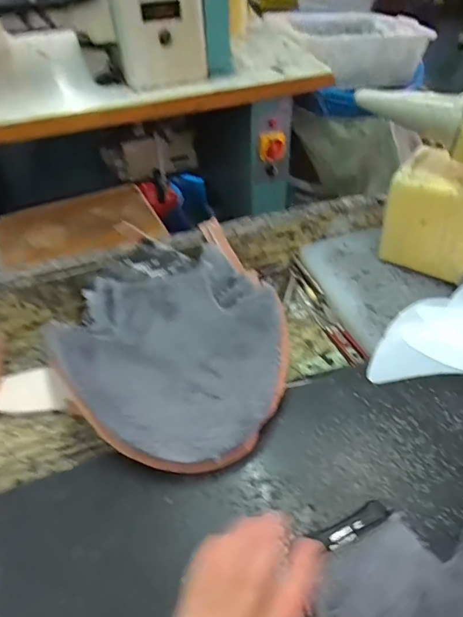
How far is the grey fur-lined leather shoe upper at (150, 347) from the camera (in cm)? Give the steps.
Edge pixels: (98, 274), (249, 453)
Actual size ~ 24.1 cm
Size in pixels = sqrt((249 - 98)**2 + (453 - 274)**2) = 234 px
Focal length ~ 450 px
Distance = focal length * actual size / size in pixels = 450 * 24.1 / 234 = 46.3 cm
